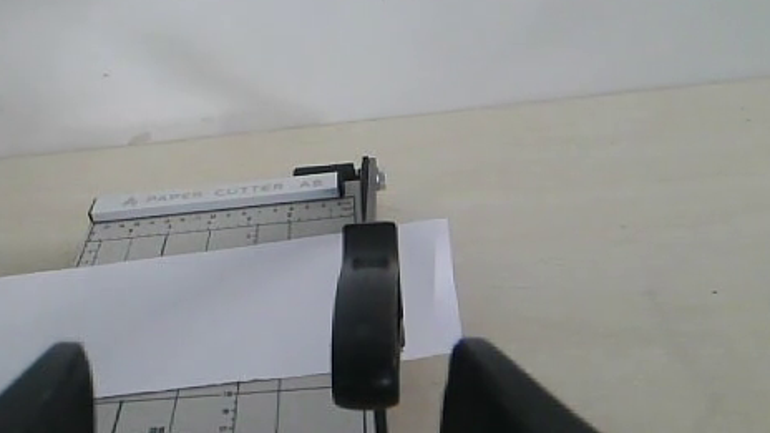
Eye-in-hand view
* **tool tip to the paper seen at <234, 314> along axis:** 0.283 m
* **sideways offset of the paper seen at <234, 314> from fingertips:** Left 0.016 m
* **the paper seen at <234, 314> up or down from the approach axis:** Down
